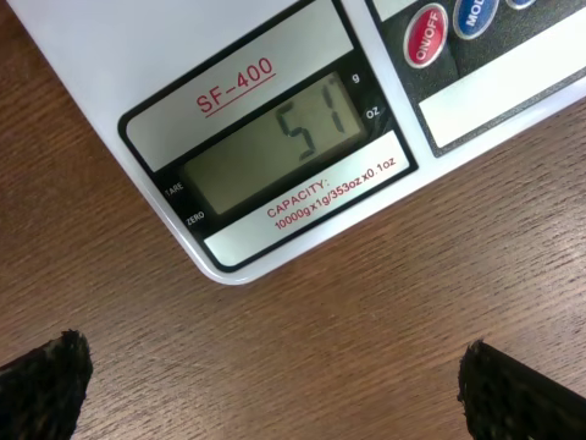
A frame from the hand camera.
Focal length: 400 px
Question: If I'm looking through this camera, how far away is pixel (72, 116)?
A) 204 mm B) 127 mm C) 326 mm
Answer: B)

Question: How far is pixel (280, 253) from me, looking through this camera?
A) 123 mm B) 67 mm
Answer: A)

Question: Is pixel (136, 324) or is pixel (169, 49) the farther one from the camera?
A) pixel (169, 49) B) pixel (136, 324)
Answer: B)

Question: Range to pixel (236, 281)?
A) 66 mm B) 126 mm C) 239 mm
Answer: B)

Question: Estimate how far pixel (72, 116) lies from pixel (55, 48) in the physical scene. Give it in millimeters. A rough figure will do.
Answer: 30 mm

Question: Guess how far pixel (55, 48) is from the lens.
A) 26 mm B) 101 mm C) 51 mm
Answer: B)

